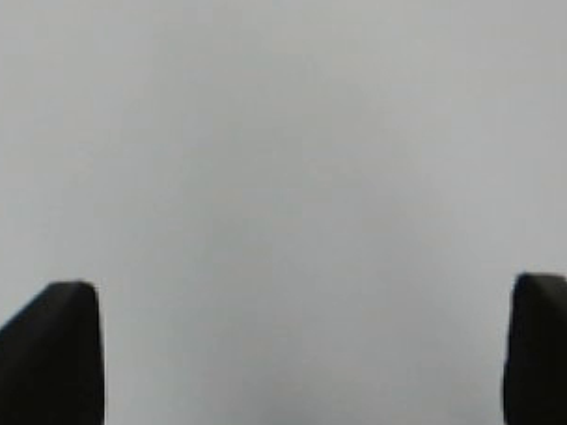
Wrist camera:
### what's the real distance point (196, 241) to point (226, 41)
8.9 cm

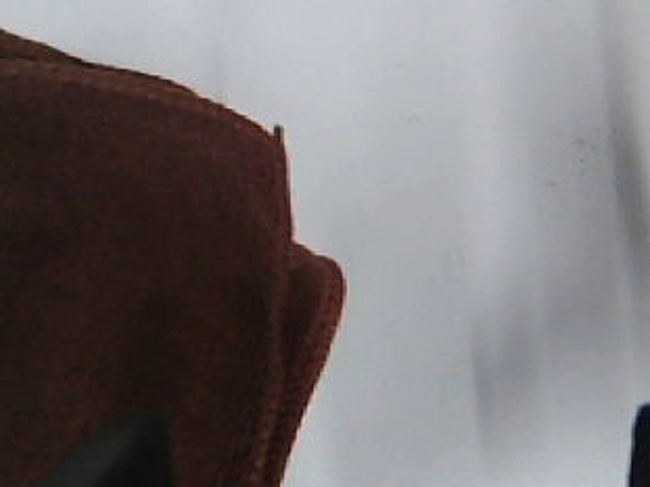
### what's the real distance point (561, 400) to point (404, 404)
6.6 cm

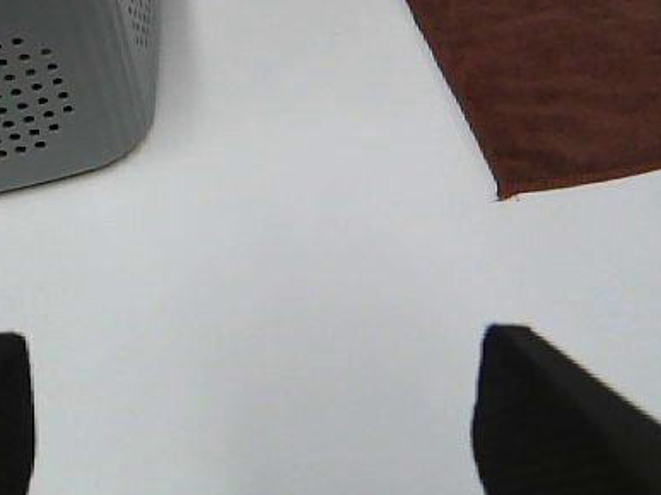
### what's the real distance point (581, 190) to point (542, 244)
4.2 cm

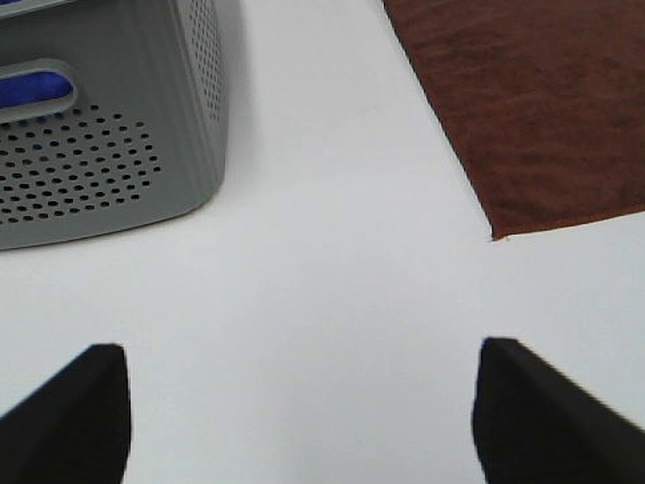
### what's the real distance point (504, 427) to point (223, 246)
36.7 cm

